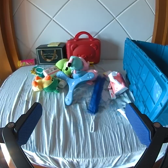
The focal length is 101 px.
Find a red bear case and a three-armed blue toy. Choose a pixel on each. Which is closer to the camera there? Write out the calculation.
Red bear case: at (83, 50), depth: about 83.5 cm
Three-armed blue toy: at (74, 83), depth: about 63.6 cm
Depths: 63.6 < 83.5
Closer to the camera: three-armed blue toy
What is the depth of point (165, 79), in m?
0.24
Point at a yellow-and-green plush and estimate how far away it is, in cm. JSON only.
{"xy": [45, 84], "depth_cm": 59.6}
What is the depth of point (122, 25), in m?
0.88
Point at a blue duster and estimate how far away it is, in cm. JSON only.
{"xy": [96, 94], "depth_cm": 59.4}
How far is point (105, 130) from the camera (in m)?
0.42
